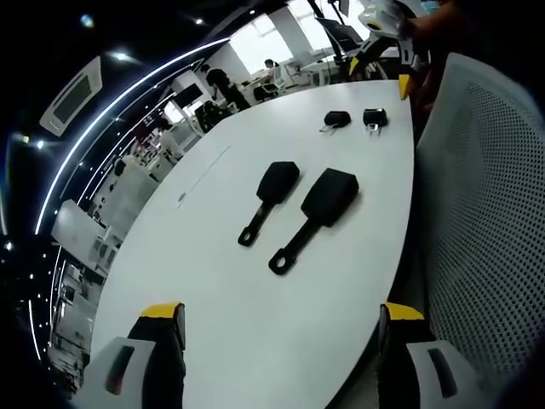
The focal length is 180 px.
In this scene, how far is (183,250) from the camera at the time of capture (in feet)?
1.142

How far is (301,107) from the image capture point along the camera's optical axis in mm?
528

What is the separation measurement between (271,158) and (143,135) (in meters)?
5.318

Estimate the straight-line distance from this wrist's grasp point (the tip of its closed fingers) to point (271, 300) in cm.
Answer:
9.5

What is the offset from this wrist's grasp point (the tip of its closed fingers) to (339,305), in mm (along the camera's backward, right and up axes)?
(-47, 56, -32)

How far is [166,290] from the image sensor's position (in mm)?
301

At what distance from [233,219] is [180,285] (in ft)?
0.552

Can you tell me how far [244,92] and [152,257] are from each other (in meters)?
4.045

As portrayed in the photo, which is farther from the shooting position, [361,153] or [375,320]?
[361,153]

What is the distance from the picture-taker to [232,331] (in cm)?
19.4

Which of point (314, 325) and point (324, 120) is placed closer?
point (314, 325)

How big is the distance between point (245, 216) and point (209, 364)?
248 mm

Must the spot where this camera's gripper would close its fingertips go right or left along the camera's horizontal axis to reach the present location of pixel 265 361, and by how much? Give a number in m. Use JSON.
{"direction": "left", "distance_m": 0.021}

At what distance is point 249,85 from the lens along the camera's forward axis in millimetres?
3192

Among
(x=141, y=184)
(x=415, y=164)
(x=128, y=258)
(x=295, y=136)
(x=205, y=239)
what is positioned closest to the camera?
(x=415, y=164)

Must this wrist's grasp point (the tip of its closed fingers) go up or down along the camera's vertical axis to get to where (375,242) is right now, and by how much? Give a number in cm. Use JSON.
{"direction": "up", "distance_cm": 3.0}

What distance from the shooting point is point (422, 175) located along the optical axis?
206mm

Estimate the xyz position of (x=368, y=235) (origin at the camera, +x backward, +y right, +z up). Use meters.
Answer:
(-0.192, 0.101, -0.021)

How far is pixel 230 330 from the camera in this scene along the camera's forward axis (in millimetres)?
197

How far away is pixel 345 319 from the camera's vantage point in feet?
0.496

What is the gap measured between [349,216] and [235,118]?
0.923 metres

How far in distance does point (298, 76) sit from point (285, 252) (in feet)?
13.921

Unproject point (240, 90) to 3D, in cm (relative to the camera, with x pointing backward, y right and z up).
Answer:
(-316.6, -88.0, 275.3)

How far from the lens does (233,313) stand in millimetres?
210

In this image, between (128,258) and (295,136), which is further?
(128,258)

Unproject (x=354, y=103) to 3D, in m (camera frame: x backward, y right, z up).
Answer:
(-0.400, 0.205, 0.316)

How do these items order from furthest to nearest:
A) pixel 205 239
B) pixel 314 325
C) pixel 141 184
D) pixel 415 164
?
pixel 141 184 → pixel 205 239 → pixel 415 164 → pixel 314 325
